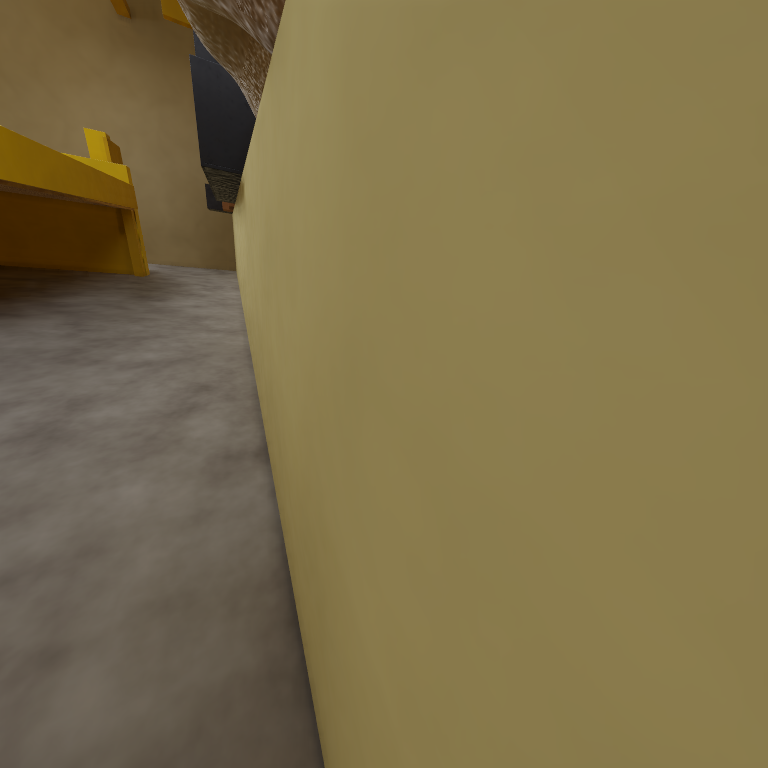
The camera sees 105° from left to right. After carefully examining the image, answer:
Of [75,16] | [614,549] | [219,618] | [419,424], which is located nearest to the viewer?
[614,549]

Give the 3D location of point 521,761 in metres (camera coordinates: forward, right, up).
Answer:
(0.094, 0.044, -0.121)

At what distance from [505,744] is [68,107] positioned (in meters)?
7.116

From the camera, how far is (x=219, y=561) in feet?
2.295

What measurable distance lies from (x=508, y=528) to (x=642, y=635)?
3.5 cm

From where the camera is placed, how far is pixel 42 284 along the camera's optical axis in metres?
2.859

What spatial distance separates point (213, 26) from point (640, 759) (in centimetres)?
128.2

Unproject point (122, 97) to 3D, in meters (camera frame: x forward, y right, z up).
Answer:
(4.215, -3.763, 4.122)

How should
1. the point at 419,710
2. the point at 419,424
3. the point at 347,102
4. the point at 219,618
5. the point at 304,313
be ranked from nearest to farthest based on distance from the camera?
the point at 419,424 → the point at 419,710 → the point at 347,102 → the point at 304,313 → the point at 219,618

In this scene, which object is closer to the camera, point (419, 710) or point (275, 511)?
point (419, 710)

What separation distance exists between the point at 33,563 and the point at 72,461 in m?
0.373

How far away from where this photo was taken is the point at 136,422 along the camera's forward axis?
113.1cm

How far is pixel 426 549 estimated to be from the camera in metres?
0.137

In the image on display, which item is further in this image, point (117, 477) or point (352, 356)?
point (117, 477)

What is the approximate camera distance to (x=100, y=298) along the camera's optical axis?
266.9cm

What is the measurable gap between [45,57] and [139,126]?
1013mm

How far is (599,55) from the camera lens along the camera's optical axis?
6.1 centimetres

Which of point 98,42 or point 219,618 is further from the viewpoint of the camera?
point 98,42

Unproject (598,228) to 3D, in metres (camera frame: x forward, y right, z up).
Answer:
(0.064, 0.047, 0.034)

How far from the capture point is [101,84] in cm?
408.9

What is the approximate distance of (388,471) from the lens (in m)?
0.167

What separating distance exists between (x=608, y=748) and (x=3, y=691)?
0.880 meters

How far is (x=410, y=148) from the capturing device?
125mm
